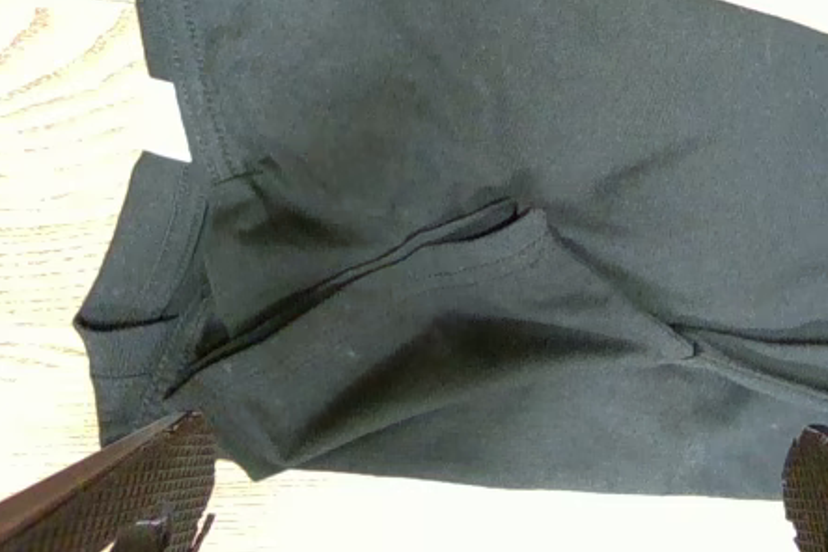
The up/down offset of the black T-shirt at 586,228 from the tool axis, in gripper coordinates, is 3.5 cm down.
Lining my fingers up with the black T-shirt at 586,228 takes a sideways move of 3.4 cm right.
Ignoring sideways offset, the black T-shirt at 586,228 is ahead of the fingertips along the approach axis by 15.1 cm.
